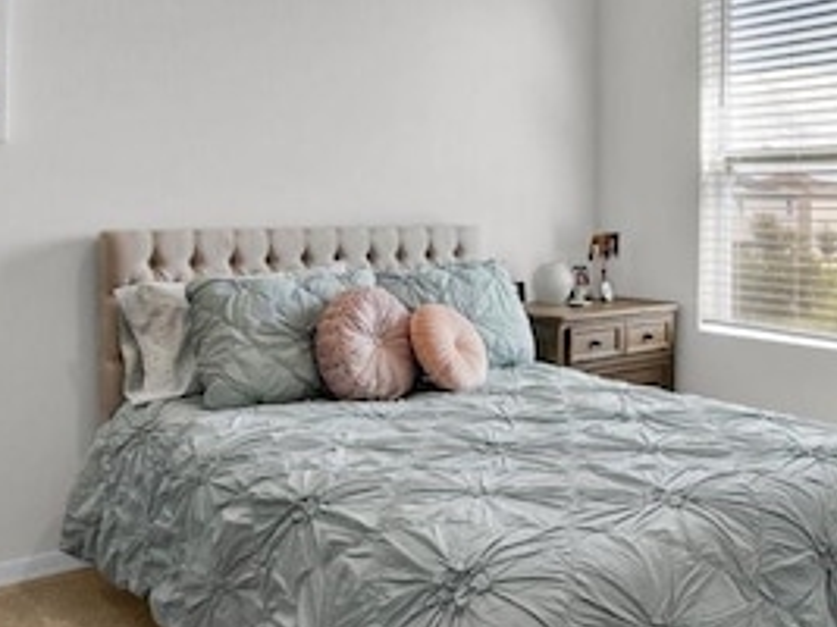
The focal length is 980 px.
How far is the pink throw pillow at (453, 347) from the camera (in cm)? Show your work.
Opposite edges: (447, 305), (447, 391)
Actual size ≈ 26.8 cm
Size in pixels = 391 - 305 = 86 px
Distance from the camera = focal length · actual size / size in pixels = 980 · 26.8 / 86 = 305.4 cm
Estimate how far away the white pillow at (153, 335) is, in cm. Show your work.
Opposite edges: (149, 280), (160, 401)
Actual size ≈ 38.0 cm
Size in pixels = √((160 - 149)² + (401 - 280)²) = 121 px
Distance from the camera = focal length · actual size / size in pixels = 980 · 38.0 / 121 = 307.8 cm
